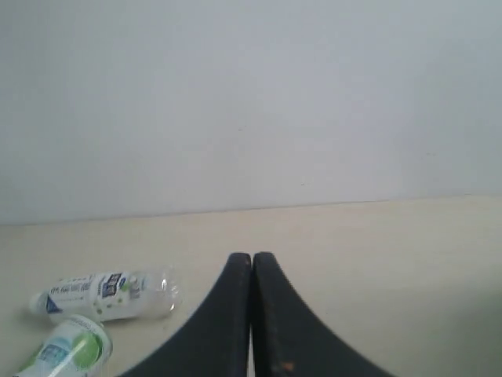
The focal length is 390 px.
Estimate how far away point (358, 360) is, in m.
0.07
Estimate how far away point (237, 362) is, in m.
0.06
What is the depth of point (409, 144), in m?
0.63
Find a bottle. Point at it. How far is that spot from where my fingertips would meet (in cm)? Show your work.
Where the fingertips would meet: pixel (248, 276), depth ≈ 12.0 cm
Bottle: pixel (107, 296), depth ≈ 50.5 cm
Forward = object depth - fingertip depth = 50.5 - 12.0 = 38.5 cm
Right of the fingertips ≈ -18.4 cm
Down from the fingertips ≈ 12.7 cm
Distance = √(forward² + right² + down²) = √(38.5² + (-18.4)² + 12.7²) = 44.5 cm
